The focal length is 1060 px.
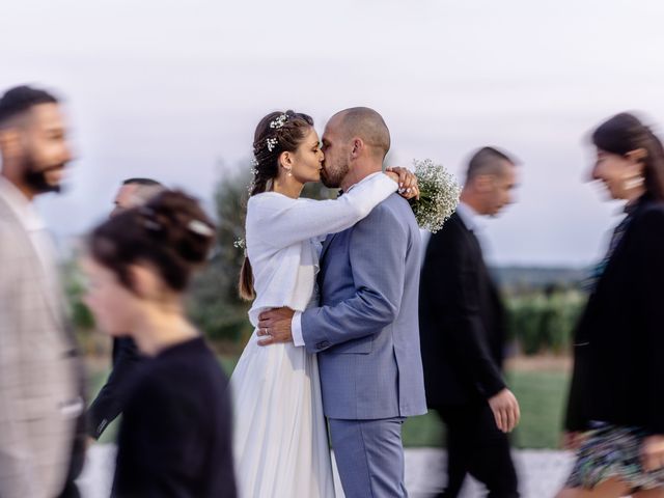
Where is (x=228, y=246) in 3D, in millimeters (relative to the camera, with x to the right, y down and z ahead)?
(-1889, -47, 19375)

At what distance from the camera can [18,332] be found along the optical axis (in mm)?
2789

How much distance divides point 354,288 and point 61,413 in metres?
1.74

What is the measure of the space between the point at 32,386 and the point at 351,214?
174 centimetres

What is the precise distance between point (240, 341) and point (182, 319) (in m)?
19.0

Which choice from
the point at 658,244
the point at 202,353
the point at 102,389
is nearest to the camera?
the point at 202,353

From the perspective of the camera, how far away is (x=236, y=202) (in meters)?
19.4

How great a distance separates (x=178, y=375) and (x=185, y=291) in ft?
0.80

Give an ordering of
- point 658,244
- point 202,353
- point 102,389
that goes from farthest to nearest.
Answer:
point 102,389
point 658,244
point 202,353

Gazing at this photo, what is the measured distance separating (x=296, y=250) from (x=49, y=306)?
1677 mm

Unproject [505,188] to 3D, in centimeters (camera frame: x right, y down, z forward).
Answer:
(93, -32, 565)

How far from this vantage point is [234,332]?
2133 cm

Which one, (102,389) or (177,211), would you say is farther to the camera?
(102,389)

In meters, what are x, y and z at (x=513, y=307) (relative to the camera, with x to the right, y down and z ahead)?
(3.76, 1.22, 21.98)

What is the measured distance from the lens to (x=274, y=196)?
14.5 ft

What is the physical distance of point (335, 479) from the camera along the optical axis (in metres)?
4.85

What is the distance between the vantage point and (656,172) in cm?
411

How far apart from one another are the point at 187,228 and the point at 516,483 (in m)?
3.16

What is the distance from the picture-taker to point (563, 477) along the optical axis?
8203mm

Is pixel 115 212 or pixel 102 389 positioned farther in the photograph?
pixel 102 389

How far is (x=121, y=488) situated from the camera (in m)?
2.40

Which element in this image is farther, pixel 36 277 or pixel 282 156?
pixel 282 156

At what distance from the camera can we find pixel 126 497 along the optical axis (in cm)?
240
